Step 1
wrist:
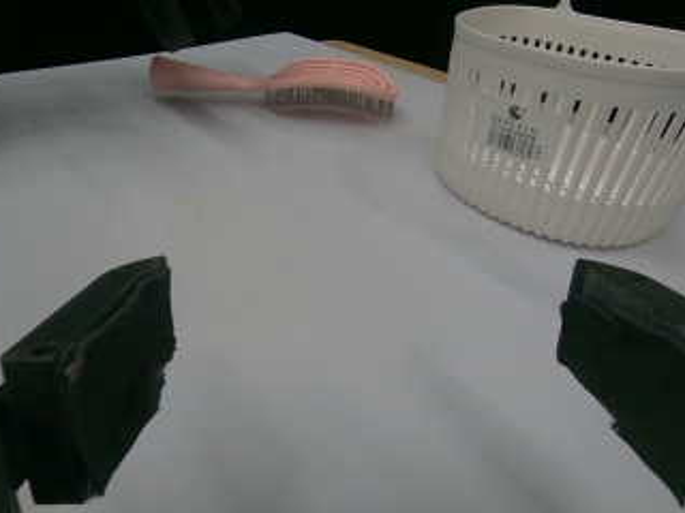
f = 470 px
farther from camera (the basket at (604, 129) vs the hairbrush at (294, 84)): The hairbrush.
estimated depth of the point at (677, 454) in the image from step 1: 7.3 centimetres.
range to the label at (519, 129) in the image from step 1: 25.1 centimetres.
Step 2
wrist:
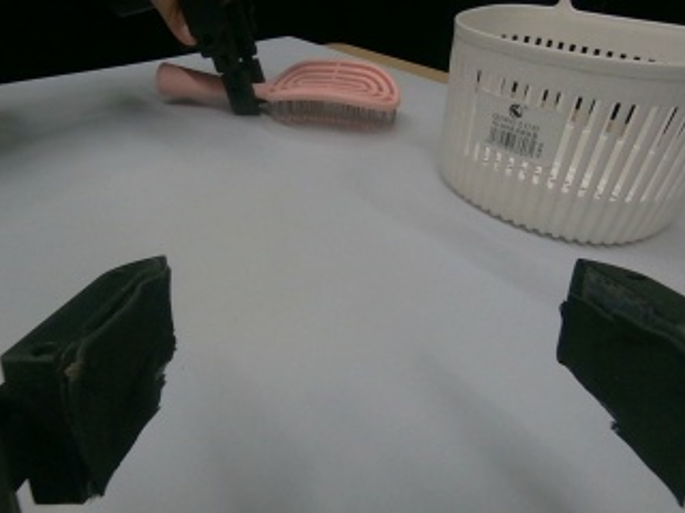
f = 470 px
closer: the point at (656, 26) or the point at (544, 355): The point at (544, 355).
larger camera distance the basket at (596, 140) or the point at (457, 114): The point at (457, 114).
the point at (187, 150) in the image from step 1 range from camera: 35.0 centimetres.
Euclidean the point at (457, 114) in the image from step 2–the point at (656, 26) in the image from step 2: 12.4 centimetres.
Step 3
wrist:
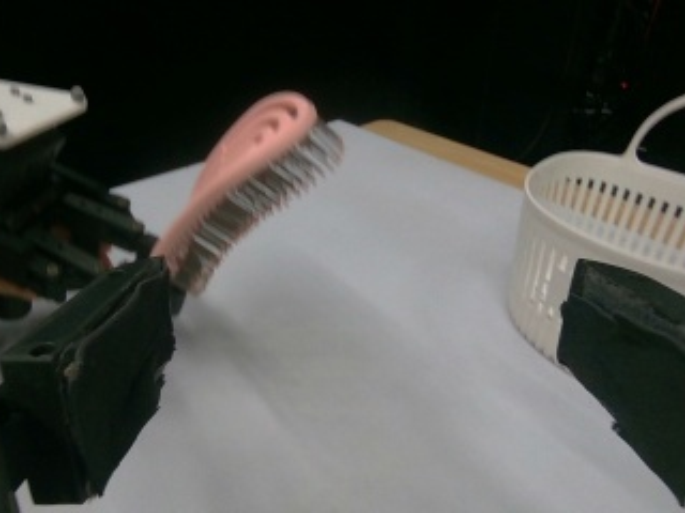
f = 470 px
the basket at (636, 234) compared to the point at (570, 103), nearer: The basket at (636, 234).
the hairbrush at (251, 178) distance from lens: 21.0 centimetres.
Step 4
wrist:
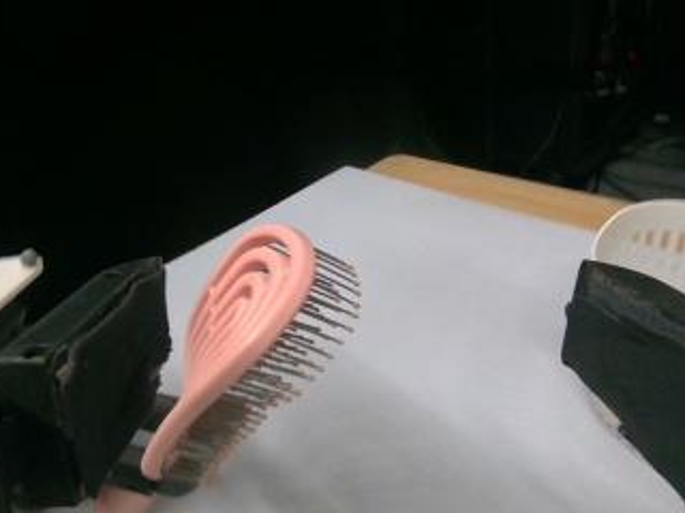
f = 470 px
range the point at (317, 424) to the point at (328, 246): 21.8 centimetres.
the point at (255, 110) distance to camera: 110.7 centimetres.
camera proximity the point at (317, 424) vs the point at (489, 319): The point at (317, 424).
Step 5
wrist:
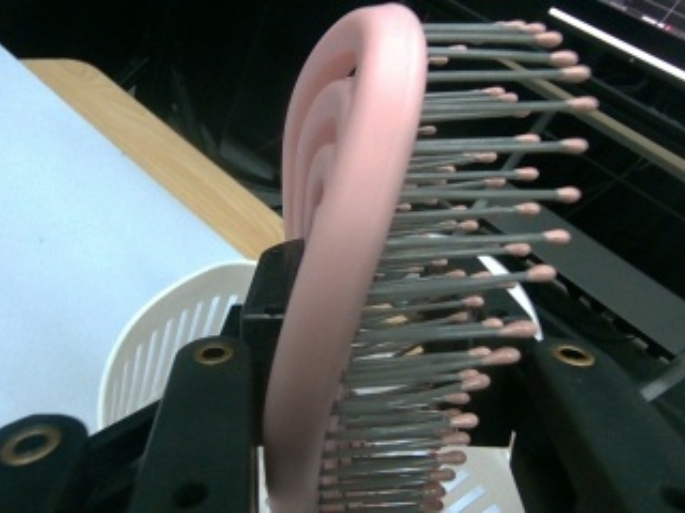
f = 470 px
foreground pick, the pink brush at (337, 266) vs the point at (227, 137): The pink brush at (337, 266).
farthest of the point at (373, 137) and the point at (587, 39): The point at (587, 39).
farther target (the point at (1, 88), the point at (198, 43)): The point at (198, 43).
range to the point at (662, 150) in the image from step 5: 82.8 centimetres.
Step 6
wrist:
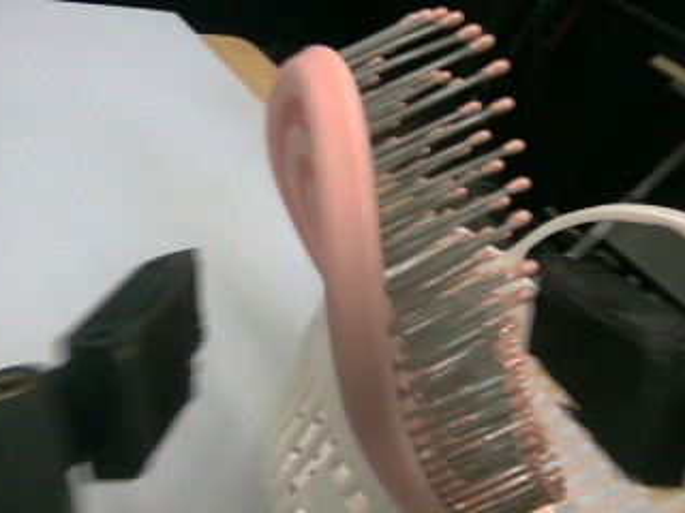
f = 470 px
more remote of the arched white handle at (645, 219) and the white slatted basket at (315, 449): The arched white handle.
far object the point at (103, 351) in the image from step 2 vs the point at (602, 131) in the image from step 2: The point at (602, 131) in the image from step 2.
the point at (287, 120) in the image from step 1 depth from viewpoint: 40.8 centimetres.
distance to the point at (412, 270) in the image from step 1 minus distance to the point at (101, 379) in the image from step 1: 18.5 centimetres.
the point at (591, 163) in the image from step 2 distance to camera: 24.2 centimetres.
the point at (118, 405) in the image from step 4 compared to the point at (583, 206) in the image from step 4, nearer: The point at (118, 405) in the image from step 4.
